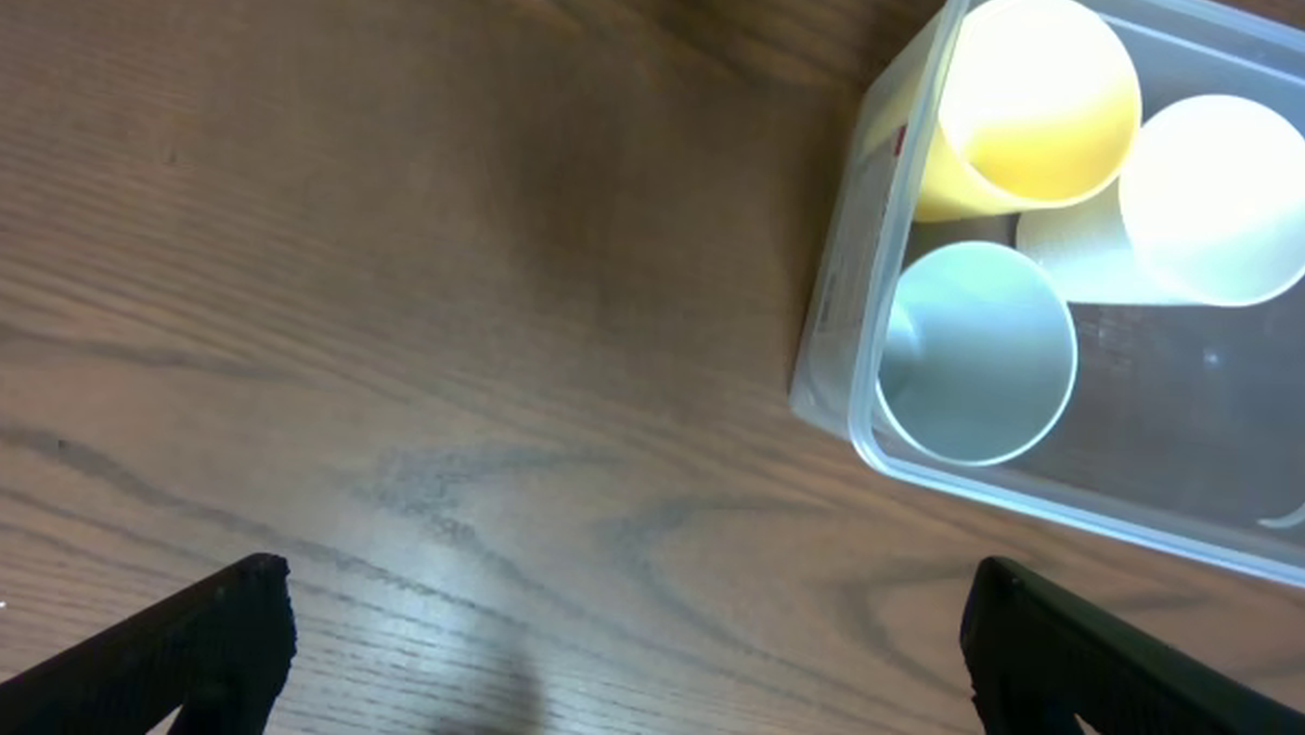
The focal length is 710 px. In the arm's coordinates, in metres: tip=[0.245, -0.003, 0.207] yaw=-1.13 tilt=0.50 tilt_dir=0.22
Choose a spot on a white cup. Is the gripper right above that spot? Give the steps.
White cup: at (1189, 237)
Going straight down, the gripper lands at: (556, 439)
Error right in the image ≈ 0.223 m
Error up in the image ≈ 0.081 m
Image right, in the arm's axes = (cos(yaw), sin(yaw)) = (cos(-1.13), sin(-1.13)) = (0.427, -0.904)
Image up, in the arm's axes = (-sin(yaw), cos(yaw)) = (0.904, 0.427)
Move = error right · image right + error up · image up = 0.223 · (0.427, -0.904) + 0.081 · (0.904, 0.427) = (0.168, -0.167) m
New position = tip + move = (0.245, -0.003) + (0.168, -0.167) = (0.413, -0.170) m
Distance to move = √(0.168² + (-0.167)²) = 0.237 m
Lined up (within 0.02 m)? 0.237 ≥ 0.02, so no
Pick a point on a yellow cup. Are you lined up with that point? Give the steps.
Yellow cup: at (1039, 113)
Going straight down, the gripper lands at: (556, 439)
Error right in the image ≈ 0.182 m
Error up in the image ≈ 0.132 m
Image right, in the arm's axes = (cos(yaw), sin(yaw)) = (cos(-1.13), sin(-1.13)) = (0.427, -0.904)
Image up, in the arm's axes = (-sin(yaw), cos(yaw)) = (0.904, 0.427)
Move = error right · image right + error up · image up = 0.182 · (0.427, -0.904) + 0.132 · (0.904, 0.427) = (0.197, -0.108) m
New position = tip + move = (0.245, -0.003) + (0.197, -0.108) = (0.442, -0.111) m
Distance to move = √(0.197² + (-0.108)²) = 0.225 m
Lined up (within 0.02 m)? 0.225 ≥ 0.02, so no
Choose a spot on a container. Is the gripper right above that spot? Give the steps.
Container: at (1165, 467)
Going straight down, the gripper lands at: (556, 439)
Error right in the image ≈ 0.296 m
Error up in the image ≈ -0.014 m
Image right, in the arm's axes = (cos(yaw), sin(yaw)) = (cos(-1.13), sin(-1.13)) = (0.427, -0.904)
Image up, in the arm's axes = (-sin(yaw), cos(yaw)) = (0.904, 0.427)
Move = error right · image right + error up · image up = 0.296 · (0.427, -0.904) + (-0.014) · (0.904, 0.427) = (0.114, -0.274) m
New position = tip + move = (0.245, -0.003) + (0.114, -0.274) = (0.359, -0.277) m
Distance to move = √(0.114² + (-0.274)²) = 0.297 m
Lined up (within 0.02 m)? 0.297 ≥ 0.02, so no
